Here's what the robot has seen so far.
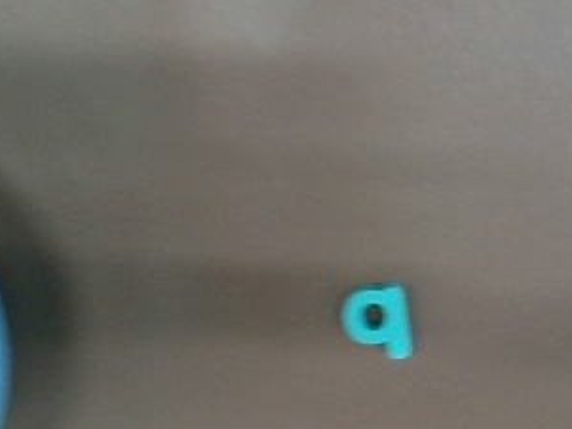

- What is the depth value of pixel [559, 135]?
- The depth of pixel [559, 135] is 280 mm.
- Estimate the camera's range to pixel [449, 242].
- Pixel [449, 242] has a depth from the camera of 295 mm.
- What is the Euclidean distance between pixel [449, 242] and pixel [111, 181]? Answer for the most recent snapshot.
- Taking depth into account, pixel [449, 242] and pixel [111, 181] are 137 mm apart.
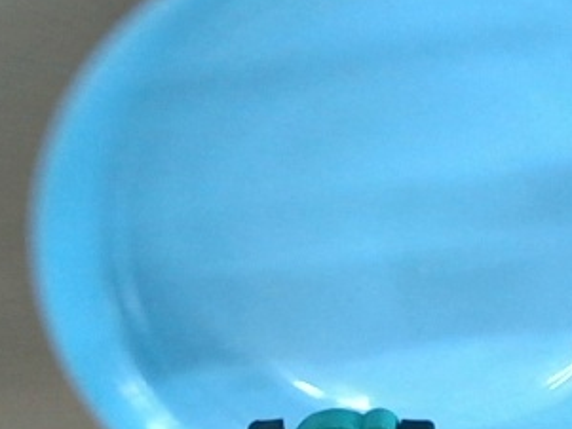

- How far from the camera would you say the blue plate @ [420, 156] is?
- From the lens, the blue plate @ [420, 156] is about 186 mm away.
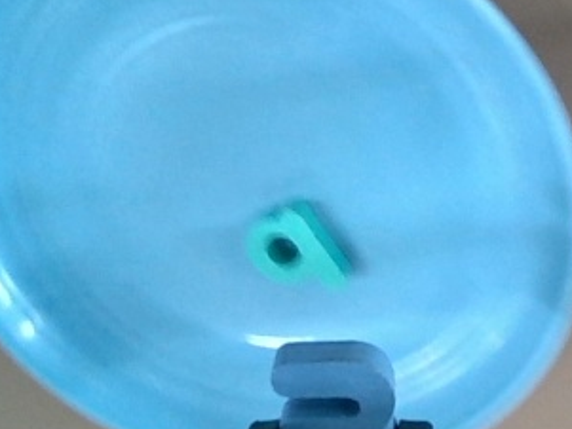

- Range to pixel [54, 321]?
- In this image, the depth of pixel [54, 321] is roughly 265 mm.
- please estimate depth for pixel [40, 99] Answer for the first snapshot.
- The distance from the camera to pixel [40, 99] is 297 mm.
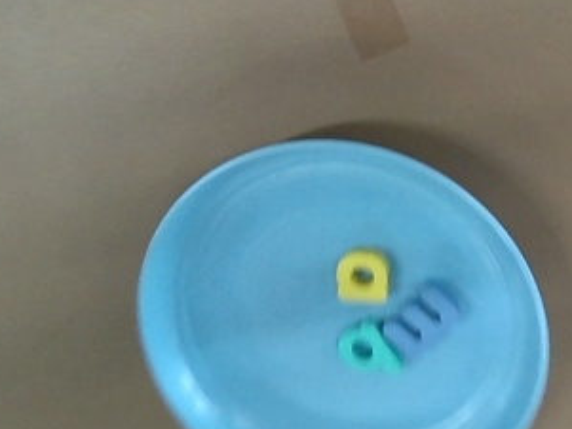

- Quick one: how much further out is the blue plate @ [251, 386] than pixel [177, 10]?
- Relative to the camera, the blue plate @ [251, 386] is deeper than pixel [177, 10] by 57 mm.
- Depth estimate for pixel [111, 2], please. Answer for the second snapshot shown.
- As far as I can tell, pixel [111, 2] is 186 mm from the camera.
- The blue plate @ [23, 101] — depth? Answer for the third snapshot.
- The blue plate @ [23, 101] lies at roughly 229 mm from the camera.
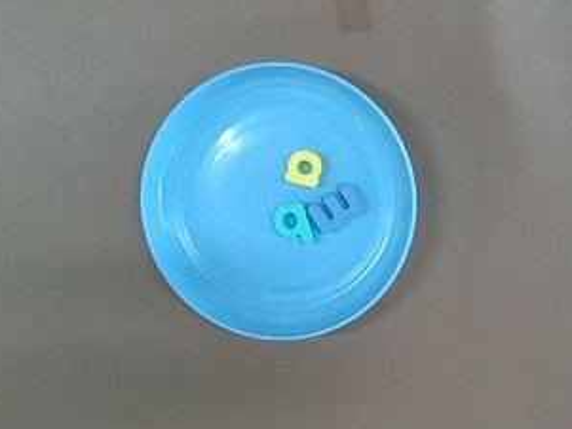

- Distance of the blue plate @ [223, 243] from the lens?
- The range from the camera to the blue plate @ [223, 243] is 559 mm.
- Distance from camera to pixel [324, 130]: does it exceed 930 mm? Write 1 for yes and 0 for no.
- 0
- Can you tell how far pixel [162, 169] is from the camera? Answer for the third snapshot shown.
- Along the camera's viewing axis, pixel [162, 169] is 236 mm out.
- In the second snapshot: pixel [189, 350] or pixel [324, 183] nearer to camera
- In the depth comparison of pixel [189, 350] and pixel [324, 183], the closer one is pixel [324, 183].
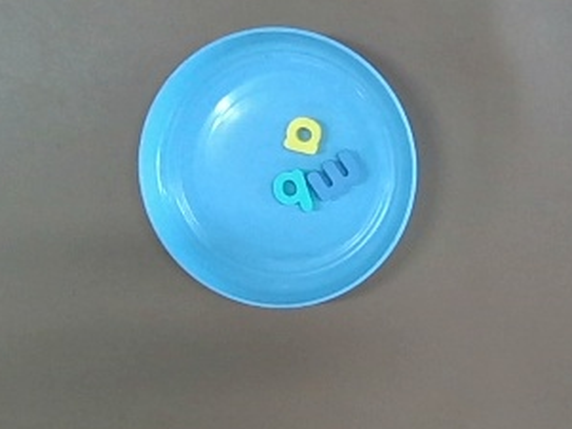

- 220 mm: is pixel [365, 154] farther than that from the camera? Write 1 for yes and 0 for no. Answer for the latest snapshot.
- 1
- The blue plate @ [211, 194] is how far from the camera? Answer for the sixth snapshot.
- The distance between the lens and the blue plate @ [211, 194] is 554 mm.
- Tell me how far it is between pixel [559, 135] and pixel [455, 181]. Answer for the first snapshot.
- The Euclidean distance from pixel [559, 135] to pixel [455, 181] measures 45 mm.
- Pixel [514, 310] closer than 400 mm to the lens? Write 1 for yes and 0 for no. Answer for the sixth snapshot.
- 0
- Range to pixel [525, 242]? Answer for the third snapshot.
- Relative to the camera, pixel [525, 242] sits at a depth of 207 mm.
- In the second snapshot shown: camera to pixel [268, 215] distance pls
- The z-distance from the camera to pixel [268, 215] is 201 mm.
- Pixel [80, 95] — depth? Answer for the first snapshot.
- From where the picture was taken, pixel [80, 95] is about 295 mm away.
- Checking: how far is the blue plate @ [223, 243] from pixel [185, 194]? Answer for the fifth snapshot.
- A straight line from the blue plate @ [223, 243] to pixel [185, 194] would be 46 mm long.
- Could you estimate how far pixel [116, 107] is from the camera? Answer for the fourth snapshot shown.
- The camera sees pixel [116, 107] at a depth of 366 mm.
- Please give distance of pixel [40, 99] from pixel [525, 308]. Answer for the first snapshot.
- The straight-line distance between pixel [40, 99] and pixel [525, 308] is 211 mm.
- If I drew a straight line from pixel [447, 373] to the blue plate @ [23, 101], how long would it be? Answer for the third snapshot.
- From pixel [447, 373] to the blue plate @ [23, 101] it is 156 mm.
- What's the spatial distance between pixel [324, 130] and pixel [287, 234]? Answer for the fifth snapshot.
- As the crow flies, pixel [324, 130] to pixel [287, 234] is 80 mm.
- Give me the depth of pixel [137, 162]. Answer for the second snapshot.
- The distance between the lens and pixel [137, 162] is 191 mm.
